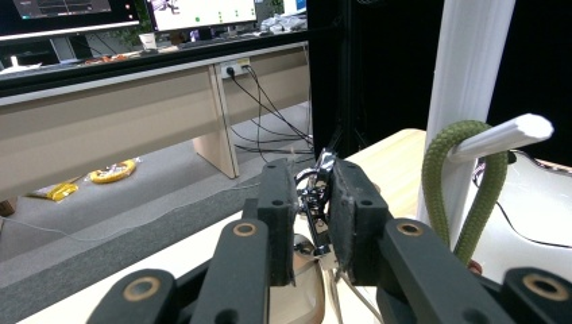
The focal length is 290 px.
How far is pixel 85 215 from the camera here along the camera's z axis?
1541 millimetres

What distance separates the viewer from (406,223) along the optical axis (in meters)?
0.073

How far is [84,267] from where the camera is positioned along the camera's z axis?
1205 millimetres

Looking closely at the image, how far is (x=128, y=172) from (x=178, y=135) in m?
0.765

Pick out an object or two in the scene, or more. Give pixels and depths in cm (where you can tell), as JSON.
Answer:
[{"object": "white peg", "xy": [502, 135], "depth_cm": 7.7}, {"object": "small silver metal key-ring clasp", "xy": [315, 203]}]

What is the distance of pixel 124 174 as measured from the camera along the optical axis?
1873mm

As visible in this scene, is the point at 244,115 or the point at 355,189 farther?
the point at 244,115

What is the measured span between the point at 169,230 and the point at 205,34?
1.109m

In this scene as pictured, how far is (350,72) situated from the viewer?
129.7cm

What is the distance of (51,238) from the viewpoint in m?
1.391

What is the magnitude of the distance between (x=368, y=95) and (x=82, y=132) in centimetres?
121.8

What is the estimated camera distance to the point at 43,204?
1668 millimetres

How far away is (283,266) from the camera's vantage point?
8.0 cm

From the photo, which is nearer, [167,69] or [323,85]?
[167,69]

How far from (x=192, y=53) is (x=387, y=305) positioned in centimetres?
104.7

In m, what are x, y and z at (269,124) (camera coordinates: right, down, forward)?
(-0.104, -0.249, 2.006)

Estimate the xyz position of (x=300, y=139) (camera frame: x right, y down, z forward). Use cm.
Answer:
(10.8, -14.7, 200.6)
